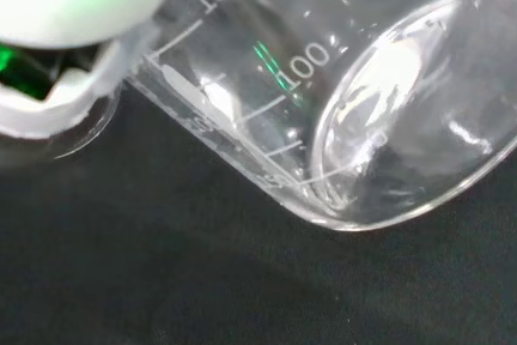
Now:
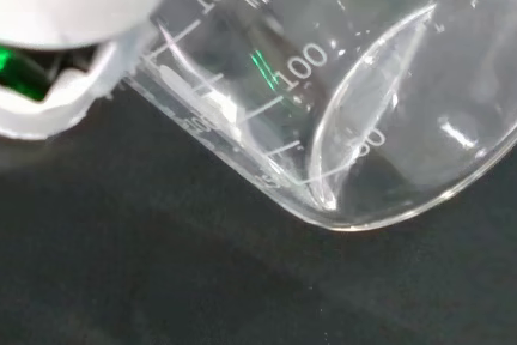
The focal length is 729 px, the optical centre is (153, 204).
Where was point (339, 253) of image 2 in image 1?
[365, 260]
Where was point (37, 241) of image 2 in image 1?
[55, 267]
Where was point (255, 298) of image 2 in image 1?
[278, 312]
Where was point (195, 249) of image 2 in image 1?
[213, 265]
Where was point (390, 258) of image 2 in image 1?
[421, 261]
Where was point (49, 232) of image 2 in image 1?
[67, 258]
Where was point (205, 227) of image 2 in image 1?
[222, 242]
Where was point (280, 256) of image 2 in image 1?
[302, 267]
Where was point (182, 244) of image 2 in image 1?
[200, 261]
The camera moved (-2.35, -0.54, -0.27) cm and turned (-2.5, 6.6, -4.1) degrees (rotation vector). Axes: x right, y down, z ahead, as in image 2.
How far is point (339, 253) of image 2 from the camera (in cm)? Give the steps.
Match in image 1: (365, 260)
Lens distortion: small
With the camera's turn undone = (365, 260) rotated by (2.5, -6.6, 4.1) degrees = (273, 239)
Disparity in x = 273 - 339 = -66 px
Pixels from centre = 273 - 153 = 120 px
Depth = (focal length * move right - pixels from centre * move ahead) / disparity = (729 * (-2.35) - 120 * (-0.27)) / (-66) = (-1713.15 - (-32.4)) / (-66) = -1680.75 / (-66) = 25.5 cm
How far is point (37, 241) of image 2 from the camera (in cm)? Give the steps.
Match in image 1: (55, 267)
Lens distortion: small
With the camera's turn undone = (55, 267) rotated by (2.5, -6.6, 4.1) degrees = (-35, 226)
Disparity in x = -35 - 37 = -72 px
Pixels from centre = -35 - 153 = -188 px
Depth = (focal length * move right - pixels from centre * move ahead) / disparity = (729 * (-2.35) - (-188) * (-0.27)) / (-72) = (-1713.15 - 50.76) / (-72) = -1763.91 / (-72) = 24.5 cm
